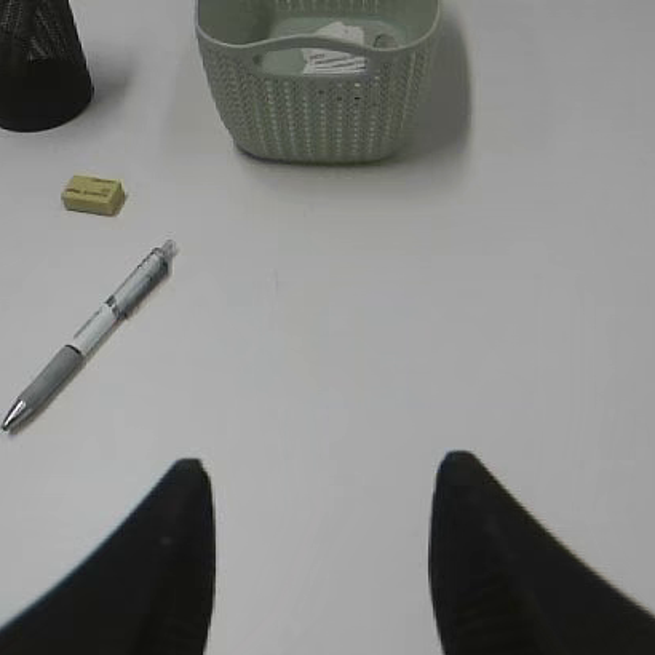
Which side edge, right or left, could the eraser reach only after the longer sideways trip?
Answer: Right
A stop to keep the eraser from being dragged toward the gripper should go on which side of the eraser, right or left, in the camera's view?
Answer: Right
